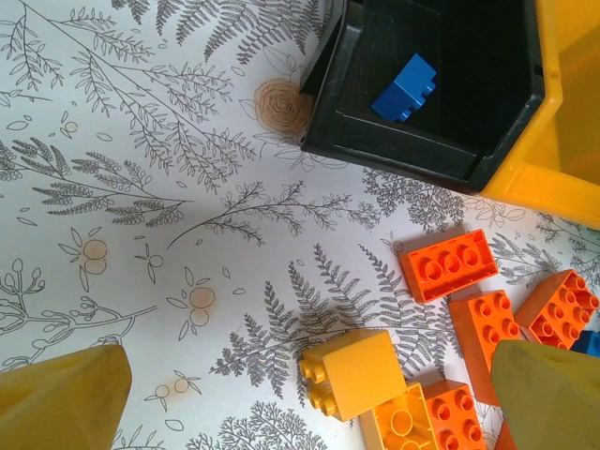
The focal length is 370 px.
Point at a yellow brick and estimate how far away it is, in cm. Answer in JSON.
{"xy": [352, 375], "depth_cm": 17.4}
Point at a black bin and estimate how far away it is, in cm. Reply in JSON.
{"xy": [422, 150], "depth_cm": 21.2}
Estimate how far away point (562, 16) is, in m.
0.290
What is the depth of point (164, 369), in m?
0.178
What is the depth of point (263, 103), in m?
0.231
